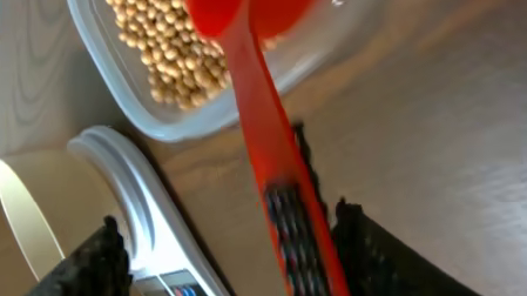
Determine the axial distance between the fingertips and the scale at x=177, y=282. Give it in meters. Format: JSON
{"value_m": 0.181}
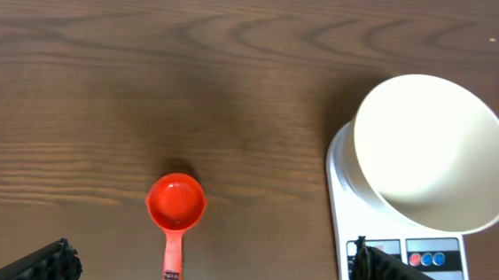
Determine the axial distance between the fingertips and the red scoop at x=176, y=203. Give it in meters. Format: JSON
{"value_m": 0.212}
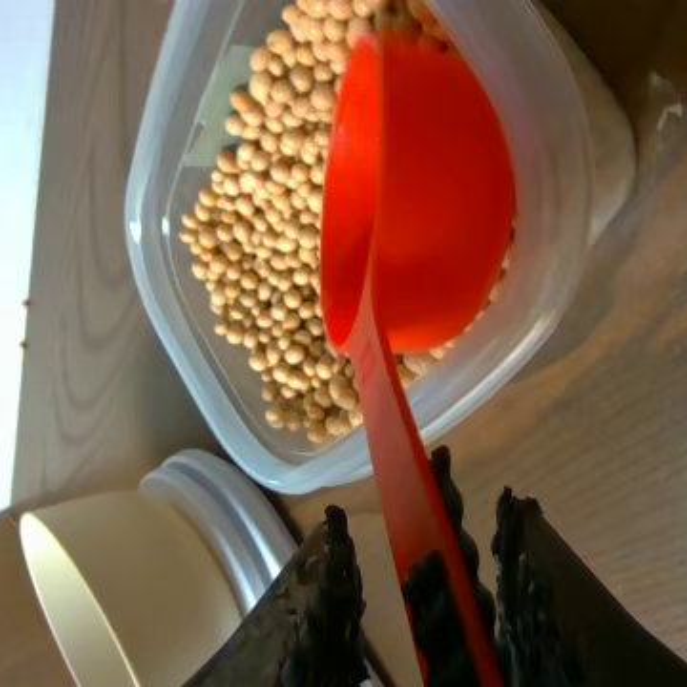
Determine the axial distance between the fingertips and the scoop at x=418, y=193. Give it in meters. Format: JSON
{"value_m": 0.038}
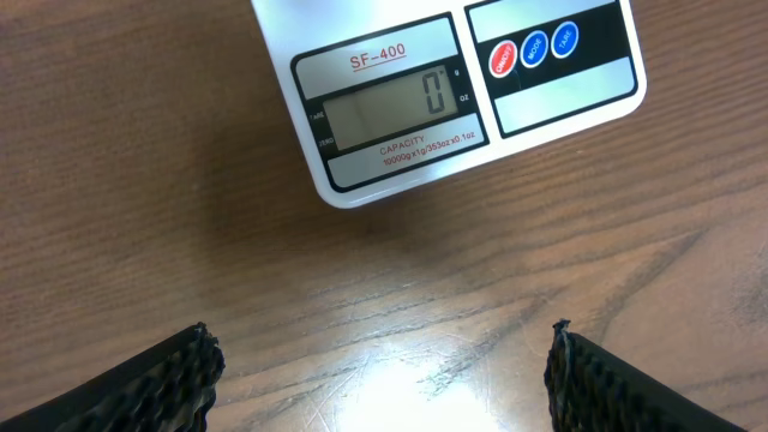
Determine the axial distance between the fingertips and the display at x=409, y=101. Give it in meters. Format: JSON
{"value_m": 0.090}
